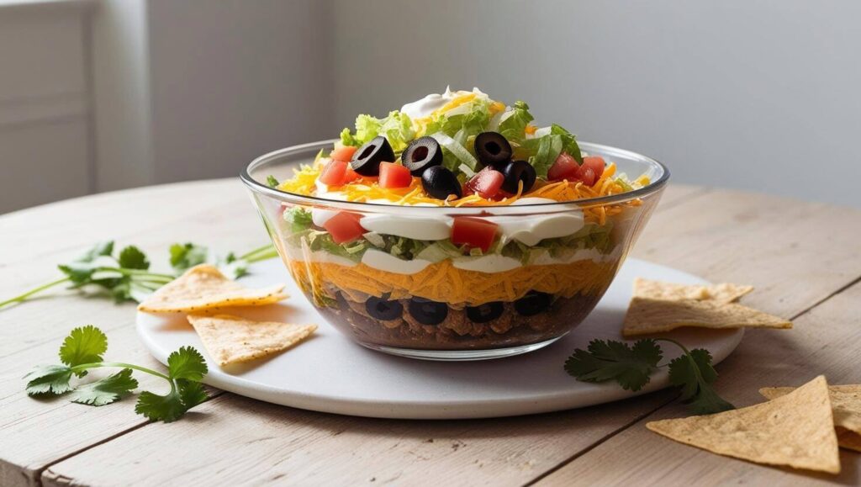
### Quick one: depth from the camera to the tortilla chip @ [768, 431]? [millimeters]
710

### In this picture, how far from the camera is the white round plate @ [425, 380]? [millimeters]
764

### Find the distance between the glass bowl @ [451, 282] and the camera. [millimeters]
746

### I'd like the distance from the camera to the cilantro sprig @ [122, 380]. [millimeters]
772

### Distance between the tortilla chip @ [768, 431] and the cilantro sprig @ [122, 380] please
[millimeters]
313

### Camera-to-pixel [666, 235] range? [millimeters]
1091

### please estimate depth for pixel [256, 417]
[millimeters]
742

